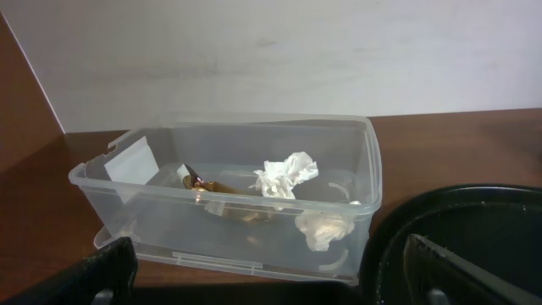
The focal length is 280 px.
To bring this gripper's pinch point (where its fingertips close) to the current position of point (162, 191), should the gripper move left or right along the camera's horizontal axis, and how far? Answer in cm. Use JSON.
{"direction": "left", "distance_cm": 9.9}

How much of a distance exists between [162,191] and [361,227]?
179mm

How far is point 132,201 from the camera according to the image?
0.276 metres

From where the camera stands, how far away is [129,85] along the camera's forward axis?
0.612 m

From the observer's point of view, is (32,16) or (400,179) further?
(32,16)

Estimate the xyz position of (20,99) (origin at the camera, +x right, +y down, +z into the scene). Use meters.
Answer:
(-0.538, -0.115, 0.583)

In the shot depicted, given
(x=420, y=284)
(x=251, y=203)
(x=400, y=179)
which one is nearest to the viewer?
(x=420, y=284)

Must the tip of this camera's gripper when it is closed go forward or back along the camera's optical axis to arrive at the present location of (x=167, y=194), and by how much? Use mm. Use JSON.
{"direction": "forward", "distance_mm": 154}

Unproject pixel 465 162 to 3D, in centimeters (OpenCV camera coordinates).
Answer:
(30.2, 1.4, 42.5)

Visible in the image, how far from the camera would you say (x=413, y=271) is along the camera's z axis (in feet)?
0.295

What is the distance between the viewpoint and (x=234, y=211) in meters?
0.246

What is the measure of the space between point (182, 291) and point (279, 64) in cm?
44.8

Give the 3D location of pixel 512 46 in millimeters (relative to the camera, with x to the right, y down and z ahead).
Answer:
(465, -207, 526)

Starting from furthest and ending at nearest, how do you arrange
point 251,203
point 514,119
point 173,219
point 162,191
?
point 514,119, point 173,219, point 162,191, point 251,203

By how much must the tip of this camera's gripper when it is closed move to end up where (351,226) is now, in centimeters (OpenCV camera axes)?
(6.8, 2.9, 13.8)

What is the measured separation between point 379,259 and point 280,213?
0.128 meters

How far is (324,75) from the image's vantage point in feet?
1.881

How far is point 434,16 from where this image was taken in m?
0.508

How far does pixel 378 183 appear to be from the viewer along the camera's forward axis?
0.825 feet

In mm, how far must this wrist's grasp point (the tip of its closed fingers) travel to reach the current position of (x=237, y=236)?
186

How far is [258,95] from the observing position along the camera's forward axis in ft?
1.979

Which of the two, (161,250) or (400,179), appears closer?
(161,250)

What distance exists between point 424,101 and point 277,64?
325 millimetres

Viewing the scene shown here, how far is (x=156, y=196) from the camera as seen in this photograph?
25.5 cm

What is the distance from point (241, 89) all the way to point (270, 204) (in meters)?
0.419

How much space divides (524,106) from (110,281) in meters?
0.785

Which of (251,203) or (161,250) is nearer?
(251,203)
